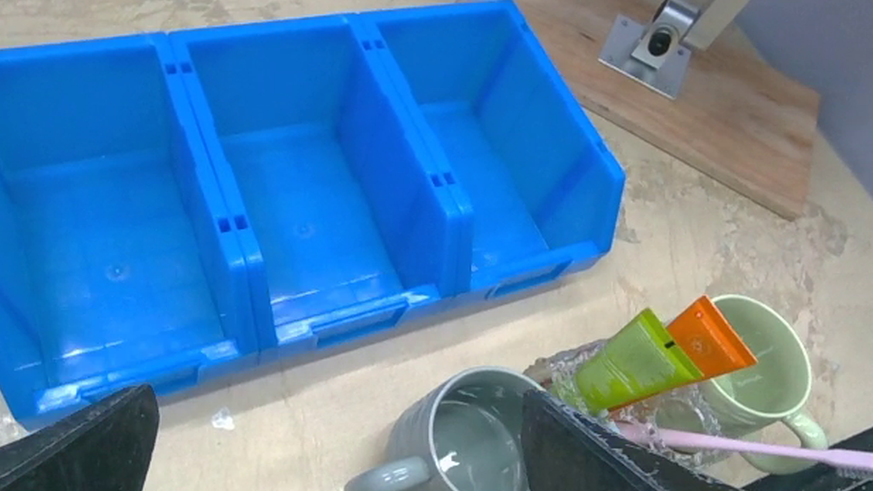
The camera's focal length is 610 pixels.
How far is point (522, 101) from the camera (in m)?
0.549
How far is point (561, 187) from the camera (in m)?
0.531
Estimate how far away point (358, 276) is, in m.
0.514
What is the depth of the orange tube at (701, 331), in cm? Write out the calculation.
Real size: about 4.3 cm
Endpoints: (684, 309), (732, 371)
Apparent size = sqrt((732 - 684)^2 + (371 - 309)^2) = 78 px
Distance = focal length * real size / apparent size = 610 * 4.3 / 78 = 33.6 cm
